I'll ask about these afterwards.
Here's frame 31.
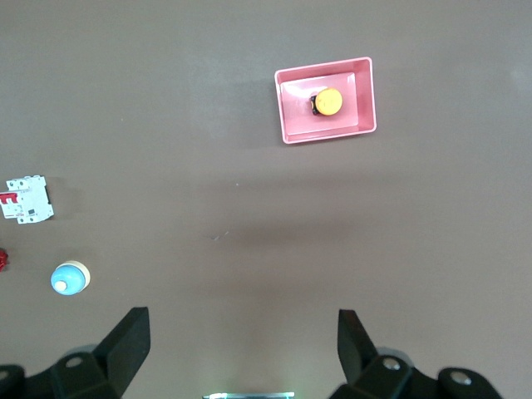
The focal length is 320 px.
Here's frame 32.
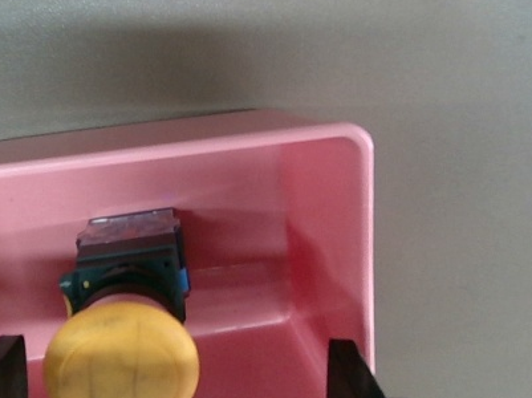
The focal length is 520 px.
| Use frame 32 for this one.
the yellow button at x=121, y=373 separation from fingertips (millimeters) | 42 |
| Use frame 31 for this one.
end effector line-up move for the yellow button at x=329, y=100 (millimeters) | right by 104; up by 170 |
